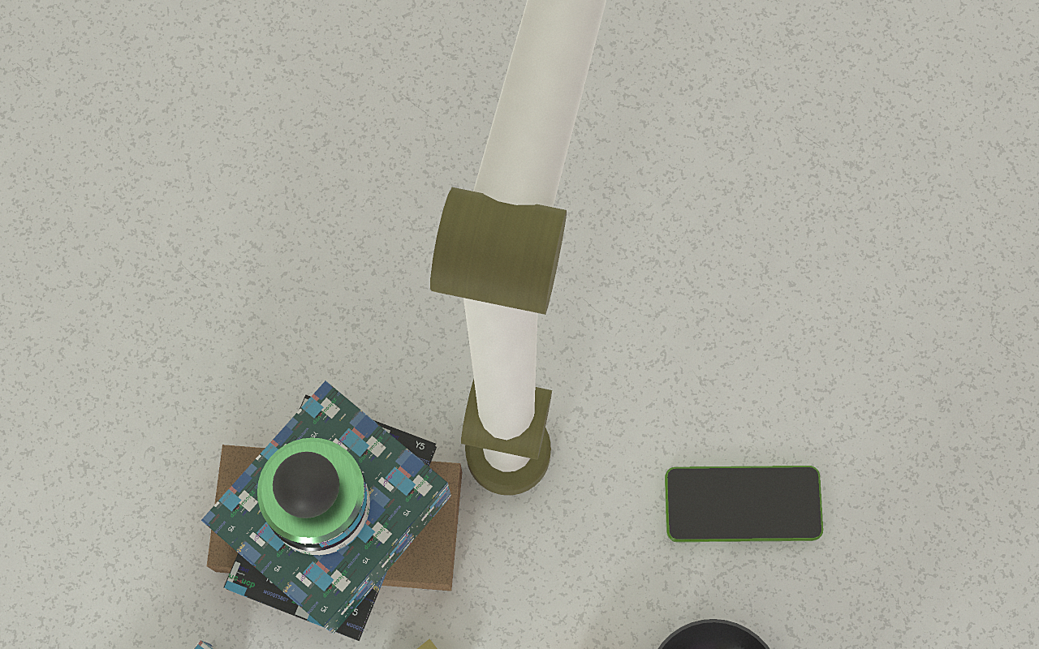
What distance is the box @ (383, 531) from the camera at?
A) 0.53 m
B) 1.34 m
C) 2.13 m
D) 0.84 m
B)
Work out which of the point at (991, 453) and the ball @ (306, 484) is closer to the camera.
A) the ball @ (306, 484)
B) the point at (991, 453)
A)
please estimate depth for the phone @ (743, 504)
A) 2.80 m
B) 1.47 m
B)
Taking the point at (327, 502) as the reference, how far behind it is the point at (851, 398) in depth?
A) 0.12 m
B) 0.27 m
C) 1.25 m
D) 0.58 m
B)
What's the depth of the point at (789, 514) in this frame?
A) 2.77 m
B) 1.47 m
B)
What distance separates the point at (510, 310) from the camera?
A) 0.46 m
B) 0.93 m
B)
Tell me how far into the scene the point at (408, 495) sits, measured from the camera.
A) 2.94 m
B) 1.35 m
B)
Depth estimate for the point at (369, 481), please.
A) 1.35 m
B) 2.22 m
C) 0.82 m
D) 3.65 m
A)
